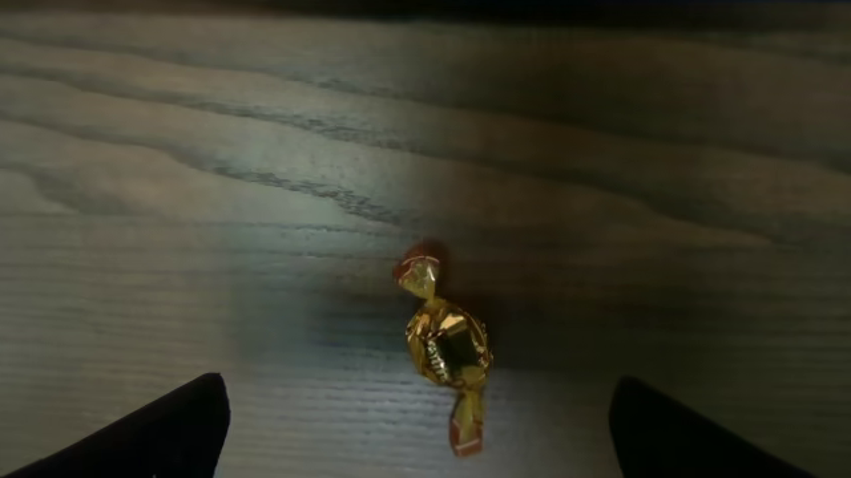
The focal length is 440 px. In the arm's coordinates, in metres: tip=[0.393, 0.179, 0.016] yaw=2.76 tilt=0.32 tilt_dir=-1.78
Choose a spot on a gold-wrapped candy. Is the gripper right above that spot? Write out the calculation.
Gold-wrapped candy: pixel (446, 348)
Going straight down, the gripper lands at: (429, 343)
Gap right in the image ≈ 0.005 m
Gap up in the image ≈ -0.001 m
Image right, in the arm's axes = (cos(yaw), sin(yaw)) = (cos(2.76), sin(2.76)) = (-0.928, 0.372)
Image up, in the arm's axes = (-sin(yaw), cos(yaw)) = (-0.372, -0.928)
Move = gap right · image right + gap up · image up = 0.005 · (-0.928, 0.372) + (-0.001) · (-0.372, -0.928) = (-0.004, 0.003) m
Goal = tip + move = (0.393, 0.179) + (-0.004, 0.003) = (0.389, 0.182) m
Distance to move = √((-0.004)² + 0.003²) = 0.005 m
Lined up (within 0.02 m)? 0.005 < 0.02, so yes
